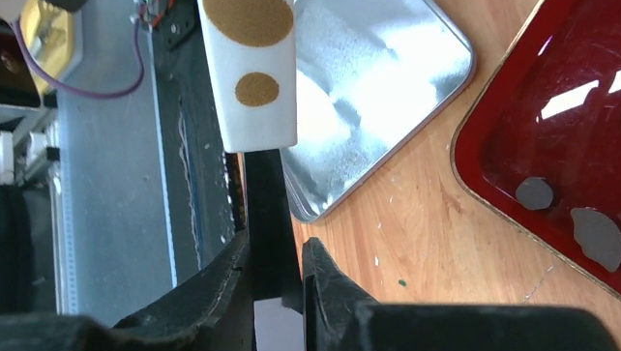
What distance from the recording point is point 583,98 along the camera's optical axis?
224 mm

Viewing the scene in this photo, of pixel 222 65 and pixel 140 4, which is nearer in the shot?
pixel 222 65

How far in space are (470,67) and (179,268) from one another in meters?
0.380

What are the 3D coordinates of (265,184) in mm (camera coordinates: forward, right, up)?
(133, -15, -3)

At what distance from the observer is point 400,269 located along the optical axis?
29.2cm

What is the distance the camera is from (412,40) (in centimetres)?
29.5

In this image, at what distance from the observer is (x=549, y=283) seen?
0.230 meters

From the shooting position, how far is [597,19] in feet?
0.731

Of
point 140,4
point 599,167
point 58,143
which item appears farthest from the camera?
point 58,143

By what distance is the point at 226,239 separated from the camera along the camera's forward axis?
0.428m

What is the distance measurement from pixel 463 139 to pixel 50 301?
0.860 m

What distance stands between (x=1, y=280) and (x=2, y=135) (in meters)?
0.361

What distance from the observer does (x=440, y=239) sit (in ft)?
0.900

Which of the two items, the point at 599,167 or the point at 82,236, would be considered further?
the point at 82,236

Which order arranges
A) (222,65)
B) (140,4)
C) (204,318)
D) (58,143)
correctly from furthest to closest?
(58,143) > (140,4) > (222,65) > (204,318)

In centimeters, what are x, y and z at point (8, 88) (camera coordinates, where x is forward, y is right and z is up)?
(16.9, -12.6, 3.6)

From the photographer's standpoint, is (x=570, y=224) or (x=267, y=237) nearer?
(x=267, y=237)

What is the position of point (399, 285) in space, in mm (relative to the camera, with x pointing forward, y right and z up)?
(292, 62, -78)

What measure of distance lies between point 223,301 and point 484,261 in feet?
0.684

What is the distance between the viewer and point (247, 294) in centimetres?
11.6

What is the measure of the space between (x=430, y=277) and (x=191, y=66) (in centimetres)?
36.1

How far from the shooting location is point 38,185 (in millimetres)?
879

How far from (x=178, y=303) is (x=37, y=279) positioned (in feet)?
3.189
